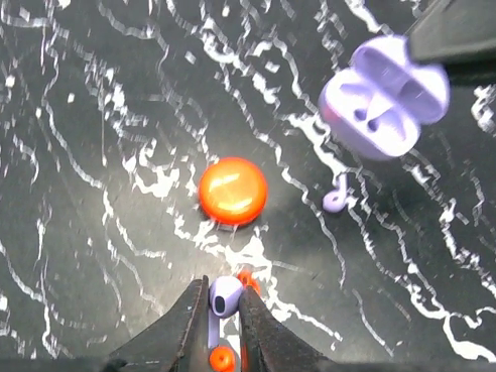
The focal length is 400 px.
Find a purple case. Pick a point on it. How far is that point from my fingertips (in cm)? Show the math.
Where the fingertips would meet: pixel (223, 295), depth ≈ 14.9 cm
Purple case: pixel (375, 103), depth ≈ 17.6 cm
Forward = object depth − fingertip depth = 17.6 − 14.9 = 2.7 cm
Right of the fingertips ≈ 6.8 cm
Down from the fingertips ≈ -8.2 cm
Total distance = √(forward² + right² + down²) = √(2.7² + 6.8² + (-8.2)²) = 11.0 cm
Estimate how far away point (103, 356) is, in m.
0.26
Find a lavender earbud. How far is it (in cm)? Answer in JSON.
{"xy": [226, 289], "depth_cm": 14.1}
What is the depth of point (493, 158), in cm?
33.2
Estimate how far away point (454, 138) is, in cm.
33.4
